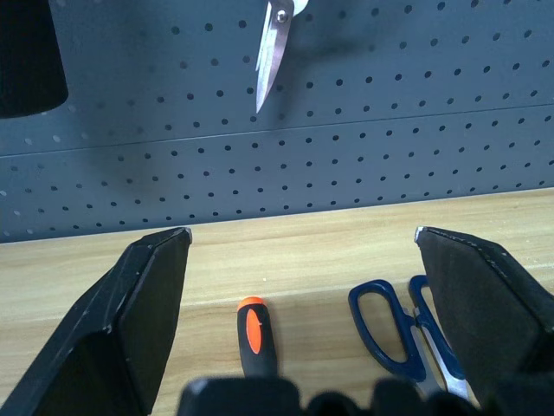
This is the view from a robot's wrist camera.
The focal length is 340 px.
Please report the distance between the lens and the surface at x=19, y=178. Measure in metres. 0.312 metres from the camera.
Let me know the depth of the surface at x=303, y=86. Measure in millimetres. 273 millimetres from the camera.
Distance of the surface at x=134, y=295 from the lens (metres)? The camera is 0.066 metres from the surface at x=134, y=295.
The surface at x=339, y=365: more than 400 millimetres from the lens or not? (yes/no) no
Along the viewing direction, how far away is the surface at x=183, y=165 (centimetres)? The depth is 31.4 centimetres.
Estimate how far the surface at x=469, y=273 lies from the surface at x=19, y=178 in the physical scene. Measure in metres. Around 0.370 metres.
